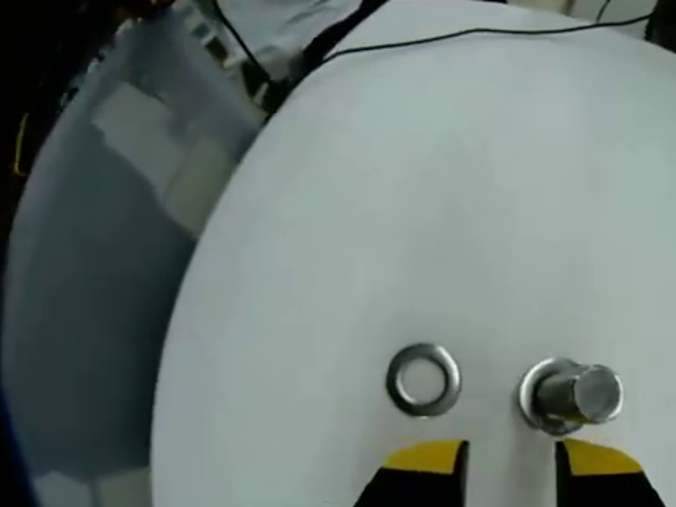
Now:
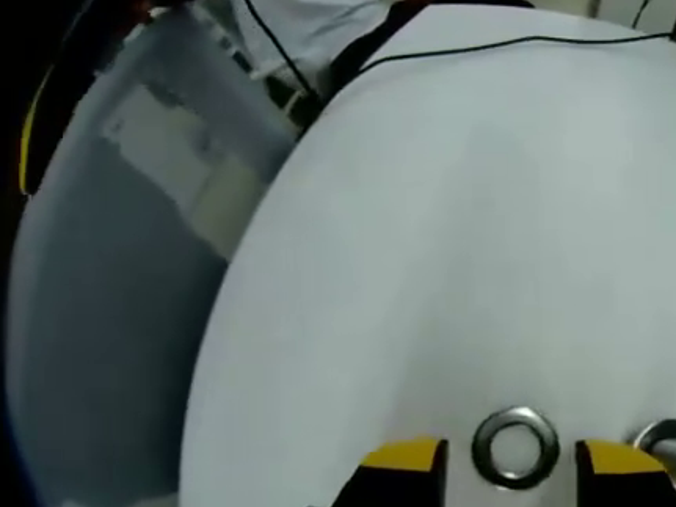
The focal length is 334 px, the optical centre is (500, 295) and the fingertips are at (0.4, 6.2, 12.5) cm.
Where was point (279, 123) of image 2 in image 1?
[248, 108]
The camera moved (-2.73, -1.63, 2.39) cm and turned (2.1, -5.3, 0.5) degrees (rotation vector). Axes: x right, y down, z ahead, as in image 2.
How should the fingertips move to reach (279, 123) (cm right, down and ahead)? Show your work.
Match in image 1: (248, 108)
Lens distortion: too large to triangulate
Depth by eye ~ 18.1 cm
Right of the camera ~ -16.2 cm
Down from the camera ~ -12.7 cm
From the fingertips = (right, down, depth) - fingertips = (-16.2, -12.7, 18.1) - (0.4, 6.2, 12.5) = (-16.6, -18.9, 5.6) cm
Between the fingers? no
